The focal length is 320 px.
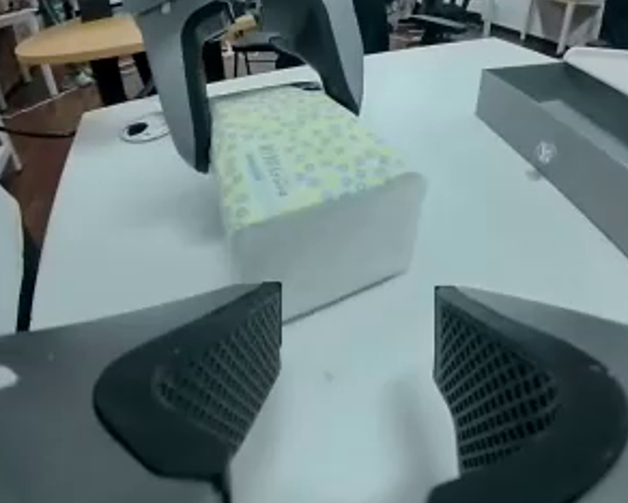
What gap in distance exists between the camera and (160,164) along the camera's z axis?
0.277 meters

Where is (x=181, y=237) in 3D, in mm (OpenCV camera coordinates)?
(-91, -6, 225)

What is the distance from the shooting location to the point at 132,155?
0.287 metres

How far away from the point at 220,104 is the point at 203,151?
1.54 inches

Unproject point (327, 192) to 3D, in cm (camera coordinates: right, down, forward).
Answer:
(0.6, -2.4, 13.2)

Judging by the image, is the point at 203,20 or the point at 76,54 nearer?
the point at 203,20

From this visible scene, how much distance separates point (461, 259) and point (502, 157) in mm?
133

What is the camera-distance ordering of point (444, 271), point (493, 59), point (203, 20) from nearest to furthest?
point (203, 20) → point (444, 271) → point (493, 59)

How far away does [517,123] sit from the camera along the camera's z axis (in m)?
0.251

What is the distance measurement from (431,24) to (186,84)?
1.101 m

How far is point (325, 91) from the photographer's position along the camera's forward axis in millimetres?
185

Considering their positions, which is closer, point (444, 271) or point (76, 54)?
point (444, 271)

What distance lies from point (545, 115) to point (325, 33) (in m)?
0.198

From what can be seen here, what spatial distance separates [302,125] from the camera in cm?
15.7

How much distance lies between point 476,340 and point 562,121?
0.221 m

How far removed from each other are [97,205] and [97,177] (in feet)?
0.135

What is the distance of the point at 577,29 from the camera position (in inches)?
83.01

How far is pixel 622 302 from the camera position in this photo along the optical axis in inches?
6.36

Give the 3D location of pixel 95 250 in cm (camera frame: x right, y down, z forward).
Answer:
(-15.3, 0.8, 21.8)

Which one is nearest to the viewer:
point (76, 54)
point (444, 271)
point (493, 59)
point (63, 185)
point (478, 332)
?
point (478, 332)

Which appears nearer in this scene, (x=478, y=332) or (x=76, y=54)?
(x=478, y=332)

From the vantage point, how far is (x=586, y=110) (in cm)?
28.5

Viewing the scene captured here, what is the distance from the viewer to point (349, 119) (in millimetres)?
159
